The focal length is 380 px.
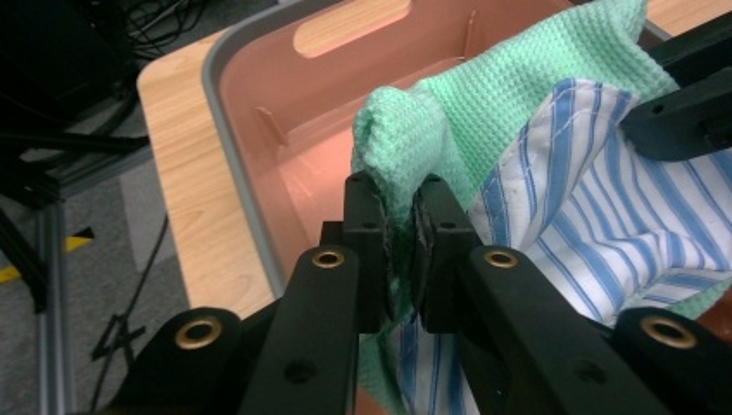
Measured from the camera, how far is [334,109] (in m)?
0.280

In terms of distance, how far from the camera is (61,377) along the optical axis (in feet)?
3.105

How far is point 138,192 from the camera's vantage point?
117.6cm

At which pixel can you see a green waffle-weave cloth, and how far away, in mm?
[508,95], 117 mm

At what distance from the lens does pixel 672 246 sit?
0.373ft

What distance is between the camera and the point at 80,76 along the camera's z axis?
1.231 metres

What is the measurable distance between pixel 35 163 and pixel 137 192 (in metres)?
0.327

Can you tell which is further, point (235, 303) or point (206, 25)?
point (206, 25)

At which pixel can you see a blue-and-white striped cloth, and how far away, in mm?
(596, 215), 115 mm

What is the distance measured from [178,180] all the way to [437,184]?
0.792 feet

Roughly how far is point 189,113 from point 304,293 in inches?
11.69

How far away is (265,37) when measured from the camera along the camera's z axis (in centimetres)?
21.9

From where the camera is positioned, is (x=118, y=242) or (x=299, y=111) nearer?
(x=299, y=111)

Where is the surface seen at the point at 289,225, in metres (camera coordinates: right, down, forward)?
(-0.042, 0.010, 0.203)

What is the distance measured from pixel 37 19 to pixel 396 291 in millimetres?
1474

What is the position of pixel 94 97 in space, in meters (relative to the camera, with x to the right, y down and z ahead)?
(-0.951, -0.384, 1.298)

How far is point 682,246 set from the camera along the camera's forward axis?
11.3 centimetres

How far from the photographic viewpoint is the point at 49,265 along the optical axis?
1091 mm
